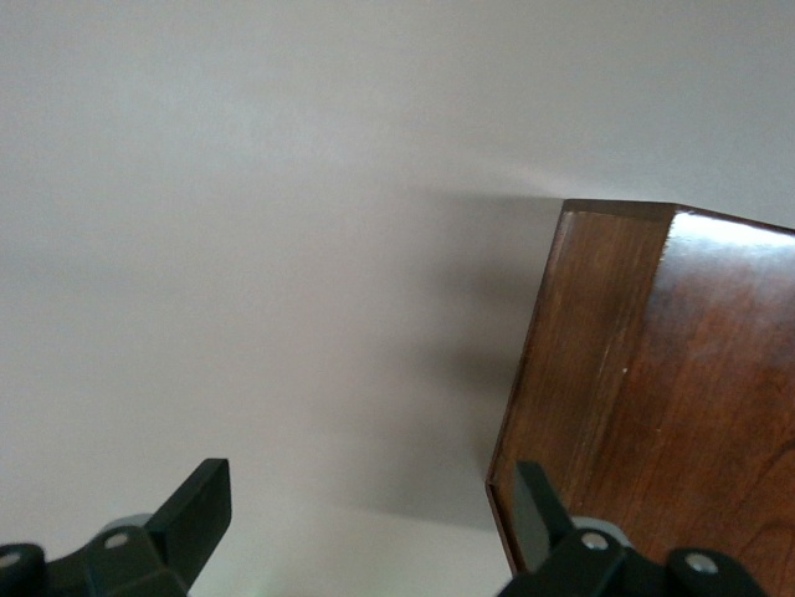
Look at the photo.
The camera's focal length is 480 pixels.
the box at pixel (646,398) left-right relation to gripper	right
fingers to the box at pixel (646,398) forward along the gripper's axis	166 millimetres
